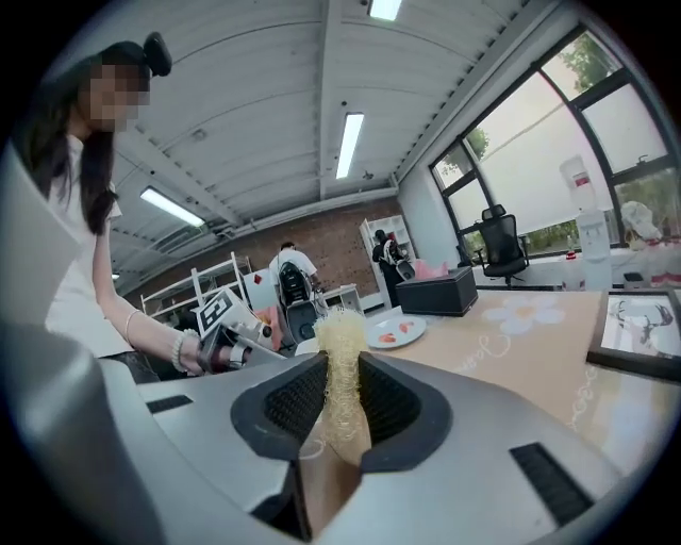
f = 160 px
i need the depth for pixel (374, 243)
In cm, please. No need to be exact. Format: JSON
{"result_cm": 350}
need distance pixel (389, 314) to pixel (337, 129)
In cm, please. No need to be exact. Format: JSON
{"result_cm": 262}
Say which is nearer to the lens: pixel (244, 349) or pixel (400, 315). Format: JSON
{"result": "pixel (244, 349)"}
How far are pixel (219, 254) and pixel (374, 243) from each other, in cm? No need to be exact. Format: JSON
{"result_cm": 375}
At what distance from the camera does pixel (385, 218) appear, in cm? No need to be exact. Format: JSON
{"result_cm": 380}
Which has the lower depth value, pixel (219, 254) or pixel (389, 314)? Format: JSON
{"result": "pixel (389, 314)"}
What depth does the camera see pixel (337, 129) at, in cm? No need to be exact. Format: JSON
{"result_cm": 185}
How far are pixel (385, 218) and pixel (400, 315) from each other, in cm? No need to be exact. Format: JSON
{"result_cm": 374}
